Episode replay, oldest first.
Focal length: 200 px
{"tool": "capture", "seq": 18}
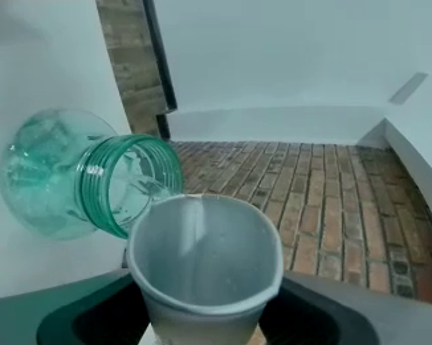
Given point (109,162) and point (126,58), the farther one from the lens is point (126,58).
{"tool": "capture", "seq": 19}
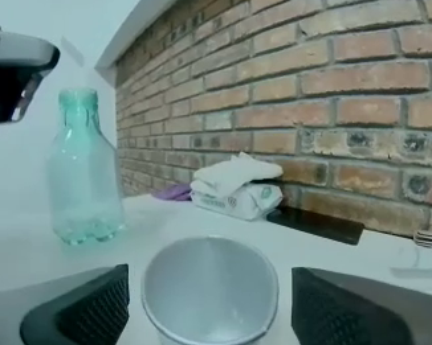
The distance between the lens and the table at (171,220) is 0.39 meters.
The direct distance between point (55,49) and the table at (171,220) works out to 0.33 meters.
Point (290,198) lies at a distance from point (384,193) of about 0.19 meters.
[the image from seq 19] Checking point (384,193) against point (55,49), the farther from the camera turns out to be point (384,193).
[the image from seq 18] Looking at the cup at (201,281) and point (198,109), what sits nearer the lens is the cup at (201,281).
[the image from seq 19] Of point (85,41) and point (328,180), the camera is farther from point (85,41).
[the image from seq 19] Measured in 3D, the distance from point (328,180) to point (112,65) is 1.44 meters.
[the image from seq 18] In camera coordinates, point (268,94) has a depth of 1.14 meters.
